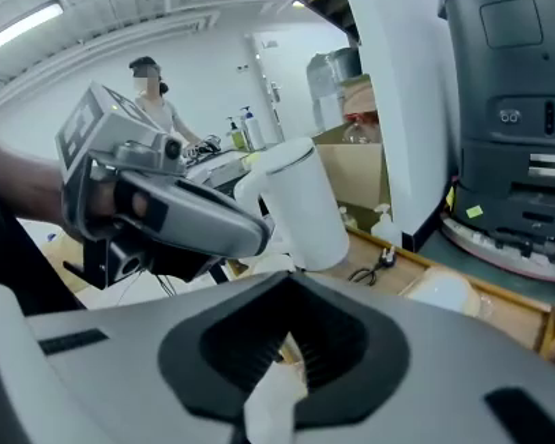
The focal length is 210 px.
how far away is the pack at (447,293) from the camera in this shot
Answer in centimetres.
24.5 cm
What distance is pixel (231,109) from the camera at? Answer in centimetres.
267.0 cm
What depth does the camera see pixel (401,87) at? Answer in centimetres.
45.5 cm
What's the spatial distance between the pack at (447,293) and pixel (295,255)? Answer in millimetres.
291 mm
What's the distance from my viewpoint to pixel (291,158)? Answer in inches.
12.8 in
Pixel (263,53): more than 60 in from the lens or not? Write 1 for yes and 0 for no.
1
